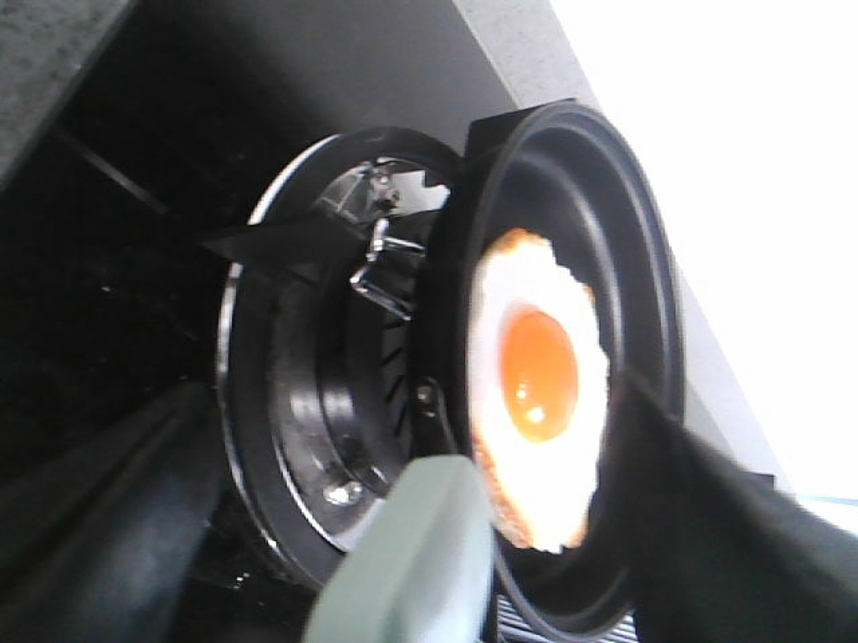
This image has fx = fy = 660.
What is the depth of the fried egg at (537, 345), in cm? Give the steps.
Actual size ≈ 9.9 cm
Opposite edges: (537, 235), (537, 548)
Apparent size = 548 - 235 = 313 px
Depth = focal length × actual size / apparent size = 660 × 9.9 / 313 = 20.9 cm
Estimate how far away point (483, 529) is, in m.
0.117
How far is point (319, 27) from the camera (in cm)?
24.5
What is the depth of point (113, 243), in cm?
17.5
